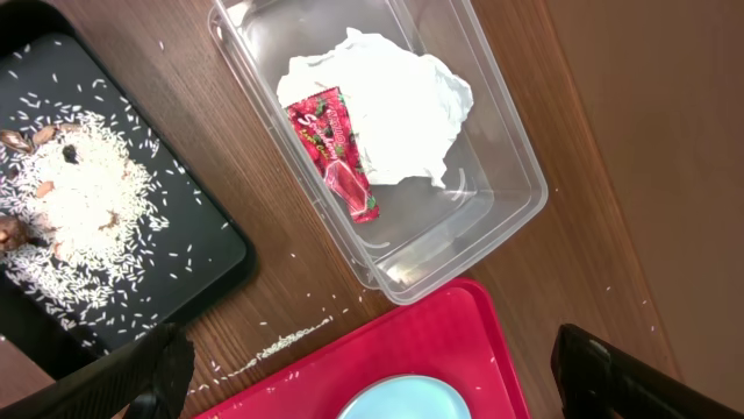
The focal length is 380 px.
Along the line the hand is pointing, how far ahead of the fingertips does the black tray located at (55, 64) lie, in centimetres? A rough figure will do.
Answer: Approx. 27 centimetres
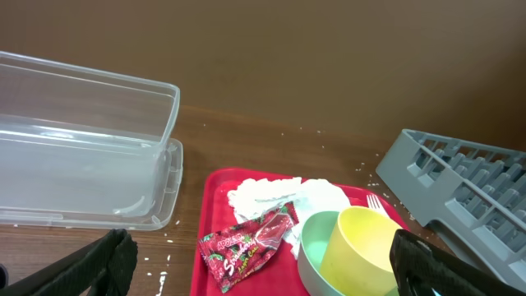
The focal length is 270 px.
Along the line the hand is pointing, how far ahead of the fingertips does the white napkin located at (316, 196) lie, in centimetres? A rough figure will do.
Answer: Approx. 23 centimetres
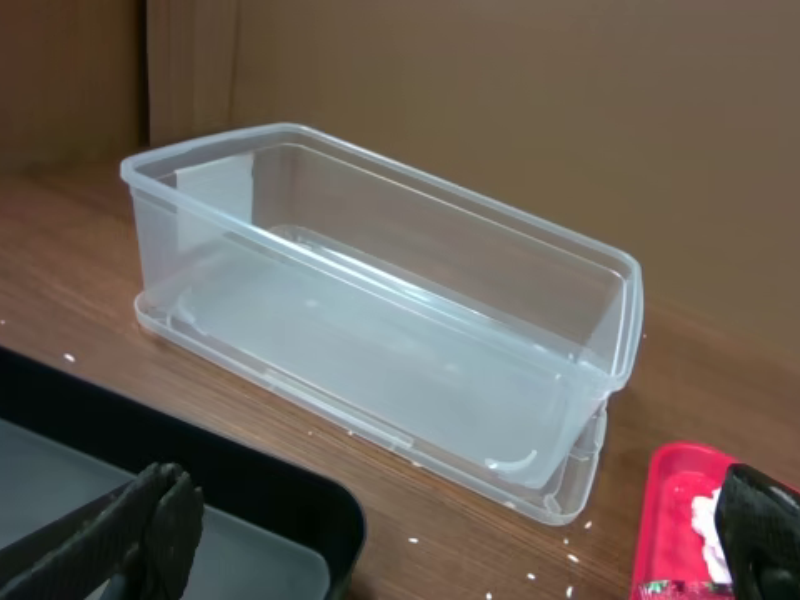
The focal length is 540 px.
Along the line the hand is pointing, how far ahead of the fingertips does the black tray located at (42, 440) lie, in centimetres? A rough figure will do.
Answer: Approx. 14 centimetres
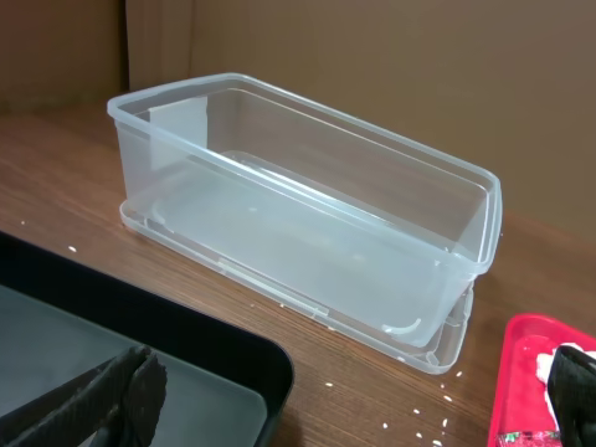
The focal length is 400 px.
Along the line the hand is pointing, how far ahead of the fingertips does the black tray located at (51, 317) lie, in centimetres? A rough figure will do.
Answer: Approx. 14 centimetres
